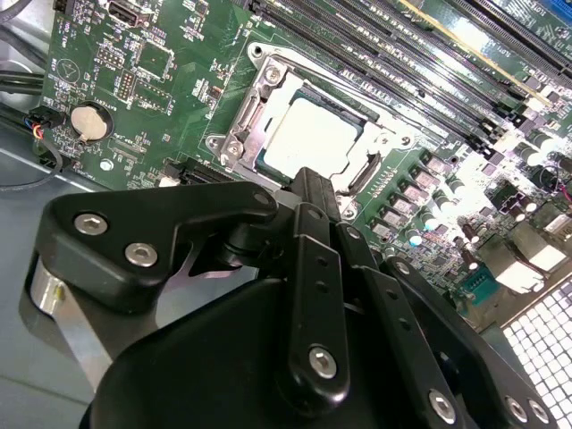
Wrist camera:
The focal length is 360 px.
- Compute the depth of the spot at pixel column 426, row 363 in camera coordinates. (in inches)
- Looks like 3.0 in.
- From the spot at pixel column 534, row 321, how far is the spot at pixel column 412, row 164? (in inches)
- Just about 4.7 in.
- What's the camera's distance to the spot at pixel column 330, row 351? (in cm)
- Looks like 6.8 cm.
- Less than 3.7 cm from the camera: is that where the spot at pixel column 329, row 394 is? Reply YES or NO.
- NO.
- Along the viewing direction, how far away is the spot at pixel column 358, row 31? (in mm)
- Looks like 171 mm.
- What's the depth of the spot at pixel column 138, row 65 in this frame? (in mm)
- The depth is 188 mm.
